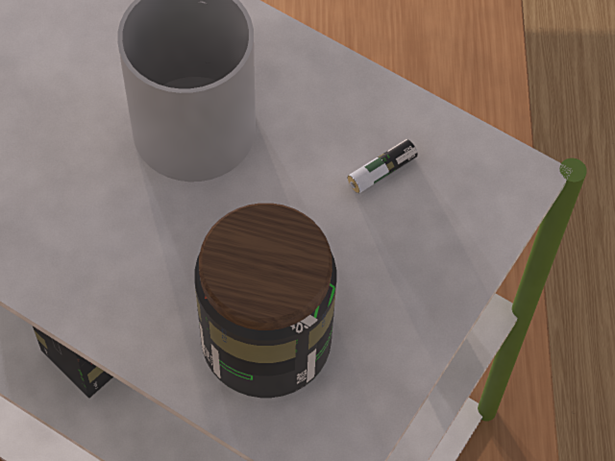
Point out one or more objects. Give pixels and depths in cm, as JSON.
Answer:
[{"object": "jar", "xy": [265, 300], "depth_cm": 85.4}]

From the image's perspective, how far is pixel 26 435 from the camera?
142.6 centimetres

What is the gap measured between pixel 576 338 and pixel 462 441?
769 millimetres

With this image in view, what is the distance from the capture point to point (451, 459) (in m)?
1.423

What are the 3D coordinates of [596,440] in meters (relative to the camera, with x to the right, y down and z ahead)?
(0.402, 0.292, 2.091)

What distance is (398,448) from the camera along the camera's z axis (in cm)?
118.3

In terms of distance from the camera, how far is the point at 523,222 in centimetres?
101.4

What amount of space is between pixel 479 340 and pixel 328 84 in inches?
11.17

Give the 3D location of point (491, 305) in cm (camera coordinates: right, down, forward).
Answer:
(15.2, 6.2, 124.1)

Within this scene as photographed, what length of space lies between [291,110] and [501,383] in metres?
0.427

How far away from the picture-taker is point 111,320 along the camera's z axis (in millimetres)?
975

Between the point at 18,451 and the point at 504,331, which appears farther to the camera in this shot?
the point at 18,451

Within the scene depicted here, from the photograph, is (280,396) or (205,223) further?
(205,223)

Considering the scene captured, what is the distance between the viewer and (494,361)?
1338mm

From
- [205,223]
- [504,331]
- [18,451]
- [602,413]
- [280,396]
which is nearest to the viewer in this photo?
[280,396]

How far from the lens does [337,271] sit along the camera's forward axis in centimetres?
99.4

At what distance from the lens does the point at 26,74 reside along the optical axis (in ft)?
3.478

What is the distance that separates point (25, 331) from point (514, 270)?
0.537 metres
